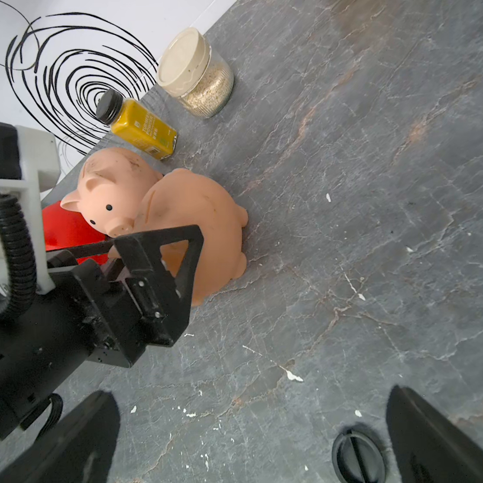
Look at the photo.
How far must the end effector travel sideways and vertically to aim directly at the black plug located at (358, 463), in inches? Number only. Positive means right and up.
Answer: +2.8, -5.1
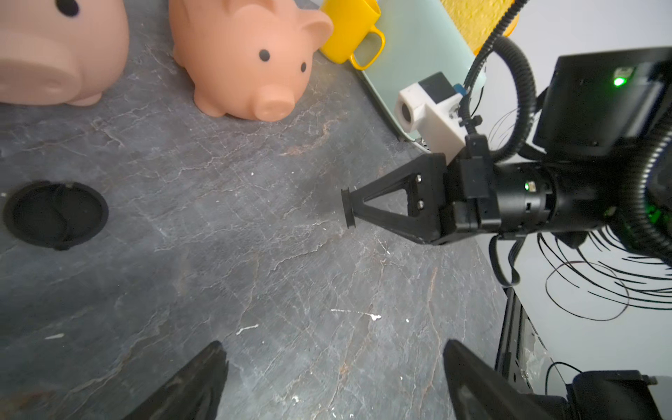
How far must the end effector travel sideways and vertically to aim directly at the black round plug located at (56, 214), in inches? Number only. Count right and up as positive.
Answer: -5.8, +1.2
